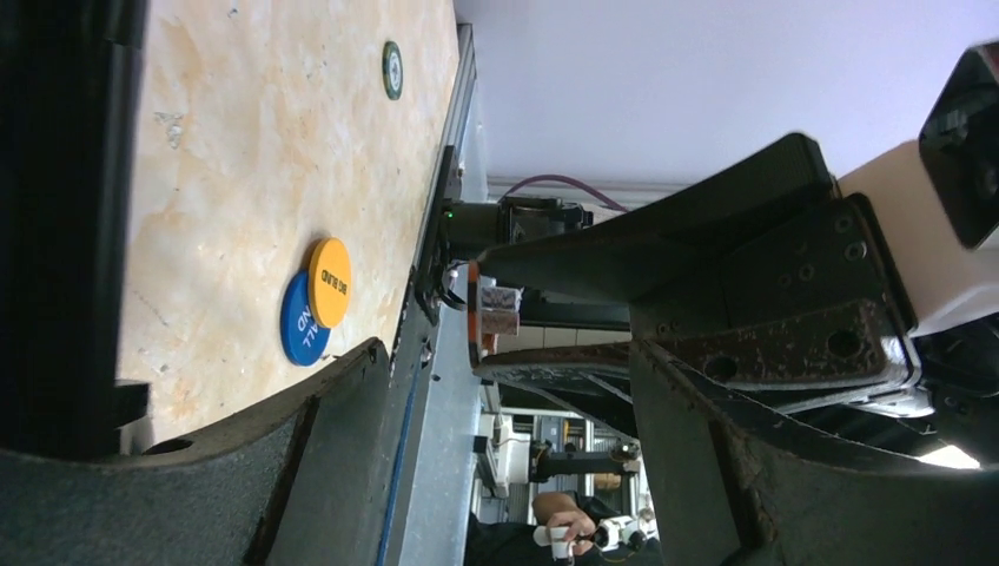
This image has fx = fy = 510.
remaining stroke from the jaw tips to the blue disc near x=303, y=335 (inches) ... 2.3
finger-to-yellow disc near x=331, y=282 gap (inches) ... 5.9
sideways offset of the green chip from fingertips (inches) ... 3.3 left
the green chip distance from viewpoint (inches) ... 14.0
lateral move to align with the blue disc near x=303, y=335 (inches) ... 3.9 left
